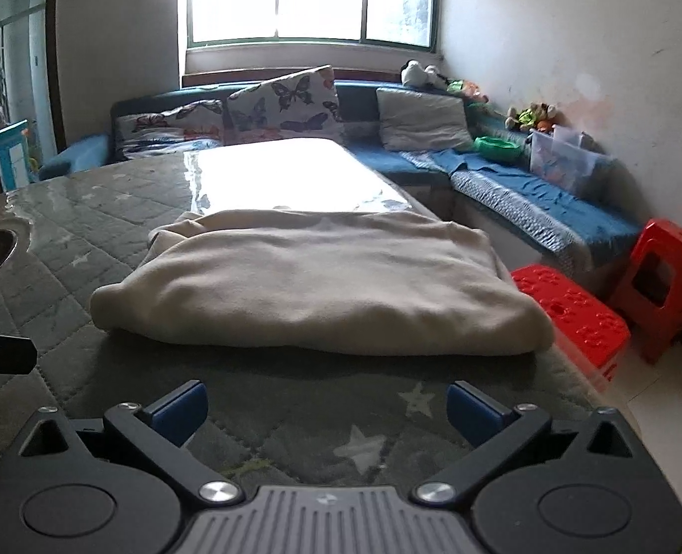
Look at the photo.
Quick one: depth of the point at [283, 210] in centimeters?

32.1 cm.

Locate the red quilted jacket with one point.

No red quilted jacket in this image.

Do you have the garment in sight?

Yes.

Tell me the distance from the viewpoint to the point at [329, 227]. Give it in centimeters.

31.5 cm.

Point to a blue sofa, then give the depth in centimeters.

[501, 184], 153.6 cm

